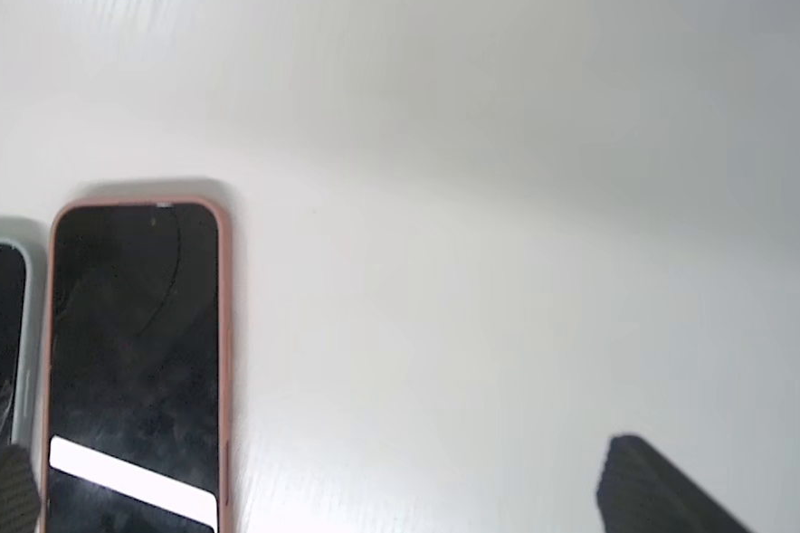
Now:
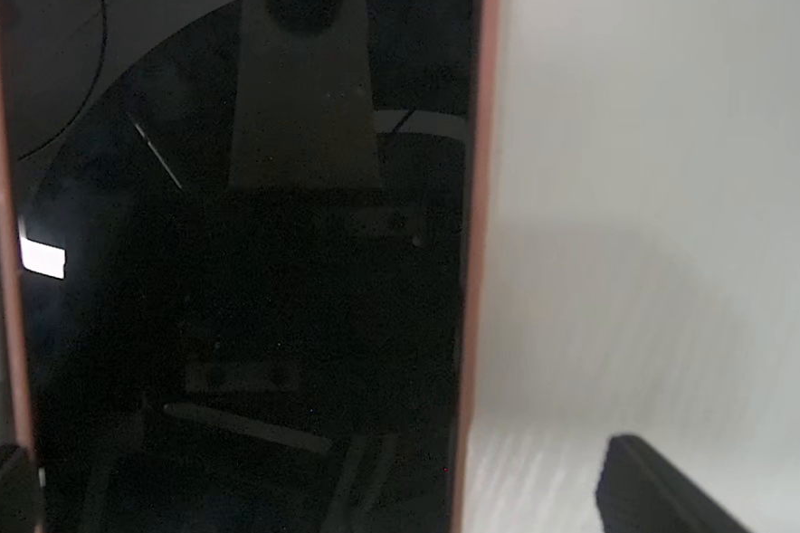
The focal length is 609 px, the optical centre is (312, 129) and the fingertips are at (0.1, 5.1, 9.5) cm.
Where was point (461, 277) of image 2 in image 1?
[215, 392]
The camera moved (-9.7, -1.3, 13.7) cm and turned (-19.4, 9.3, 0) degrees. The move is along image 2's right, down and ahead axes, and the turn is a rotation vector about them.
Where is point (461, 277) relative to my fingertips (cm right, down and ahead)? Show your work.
In image 1: (215, 392)
Lens distortion: small
With the camera's turn undone = (215, 392) rotated by (19.4, -9.3, 0) degrees = (122, 176)
Disparity in x = 122 - 461 = -339 px
Pixels from centre = 122 - 312 = -190 px
Depth = (focal length · move right - pixels from centre · move ahead) / disparity = (609 · (-9.7) - (-190) · 13.7) / (-339) = (-5907.3 - (-2603)) / (-339) = -3304.3 / (-339) = 9.7 cm
Right of the camera ≈ 2.4 cm
Down from the camera ≈ 2.2 cm
Offset = (right, down, depth) - fingertips = (2.4, 2.2, 9.7) - (0.1, 5.1, 9.5) = (2.3, -2.9, 0.2) cm
Between the fingers? no
